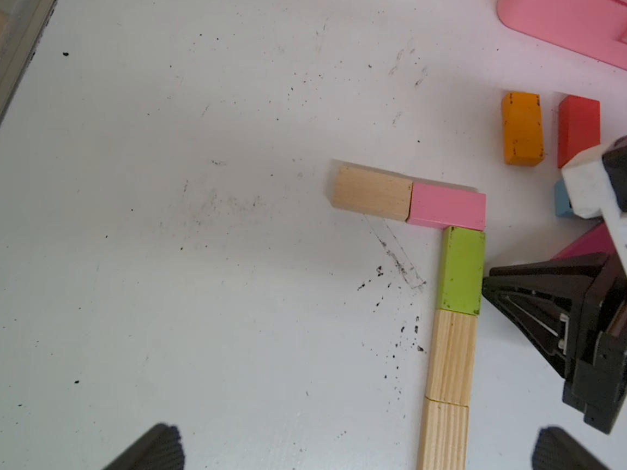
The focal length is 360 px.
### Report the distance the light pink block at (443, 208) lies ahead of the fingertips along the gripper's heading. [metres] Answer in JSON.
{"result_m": 0.198}

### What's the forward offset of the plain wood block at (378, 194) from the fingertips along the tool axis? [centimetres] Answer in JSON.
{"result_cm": 20.1}

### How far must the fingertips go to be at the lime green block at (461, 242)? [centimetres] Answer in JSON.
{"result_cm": 20.3}

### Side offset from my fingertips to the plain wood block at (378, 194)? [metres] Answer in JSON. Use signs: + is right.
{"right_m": 0.014}

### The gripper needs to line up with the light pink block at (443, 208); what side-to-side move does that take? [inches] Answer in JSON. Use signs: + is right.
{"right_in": 2.5}

